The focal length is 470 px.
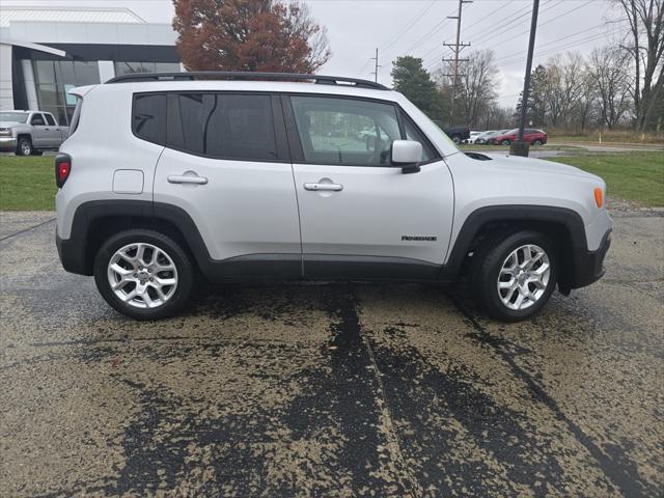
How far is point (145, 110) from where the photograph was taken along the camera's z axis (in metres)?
3.50

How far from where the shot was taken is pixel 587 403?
2.69m

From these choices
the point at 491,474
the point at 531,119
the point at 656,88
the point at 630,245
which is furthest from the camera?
the point at 531,119

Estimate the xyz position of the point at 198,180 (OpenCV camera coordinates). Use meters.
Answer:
(-0.96, -0.50, 3.38)

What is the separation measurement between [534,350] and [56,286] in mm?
4238

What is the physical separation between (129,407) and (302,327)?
1393 millimetres

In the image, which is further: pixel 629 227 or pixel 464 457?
pixel 629 227

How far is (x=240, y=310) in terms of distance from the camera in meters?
3.92

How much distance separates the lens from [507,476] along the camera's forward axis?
211 cm

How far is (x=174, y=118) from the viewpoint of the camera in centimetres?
348

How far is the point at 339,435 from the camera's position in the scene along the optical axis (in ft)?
7.77

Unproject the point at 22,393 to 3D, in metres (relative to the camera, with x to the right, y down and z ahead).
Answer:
(-1.77, 0.83, 2.68)

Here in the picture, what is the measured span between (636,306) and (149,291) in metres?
4.17

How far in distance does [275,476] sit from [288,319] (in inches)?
68.4

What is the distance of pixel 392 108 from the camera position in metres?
3.60

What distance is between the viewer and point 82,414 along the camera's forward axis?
251 cm

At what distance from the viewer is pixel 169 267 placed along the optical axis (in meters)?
3.59

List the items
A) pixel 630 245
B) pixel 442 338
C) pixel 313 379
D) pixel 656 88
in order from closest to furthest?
pixel 313 379
pixel 442 338
pixel 630 245
pixel 656 88

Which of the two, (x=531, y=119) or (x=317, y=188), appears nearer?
(x=317, y=188)

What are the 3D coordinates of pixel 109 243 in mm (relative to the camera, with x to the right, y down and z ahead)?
(-1674, -43, 3521)

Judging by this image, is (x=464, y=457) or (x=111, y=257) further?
(x=111, y=257)

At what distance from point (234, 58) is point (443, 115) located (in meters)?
44.9

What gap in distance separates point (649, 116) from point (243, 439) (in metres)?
61.7
